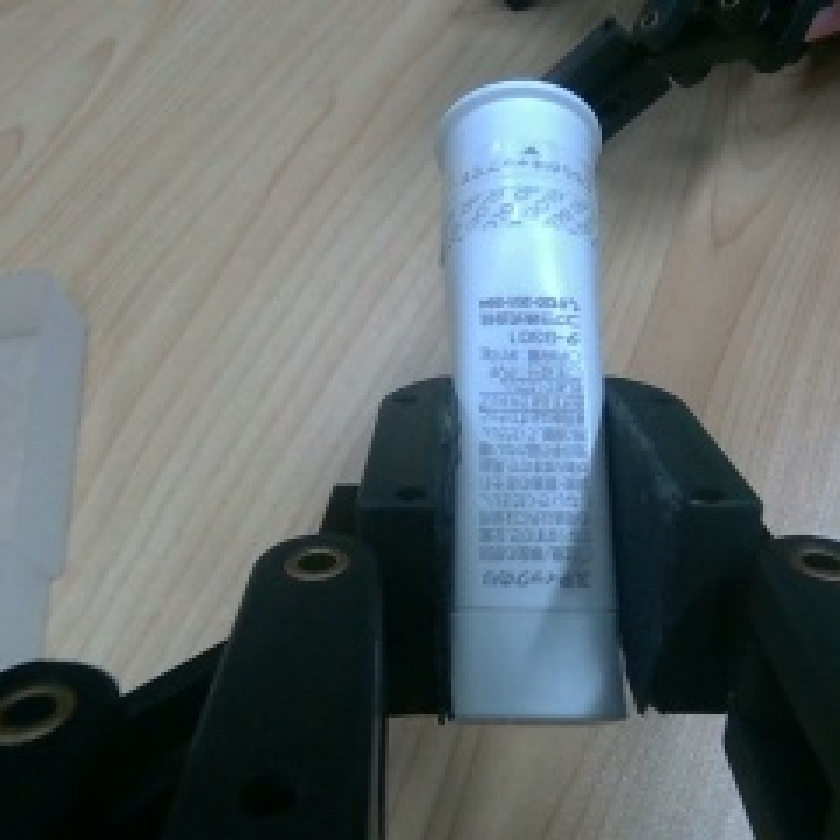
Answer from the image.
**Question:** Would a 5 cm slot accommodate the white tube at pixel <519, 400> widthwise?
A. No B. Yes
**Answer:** B

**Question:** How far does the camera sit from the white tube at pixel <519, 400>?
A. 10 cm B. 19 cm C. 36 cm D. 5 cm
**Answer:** A

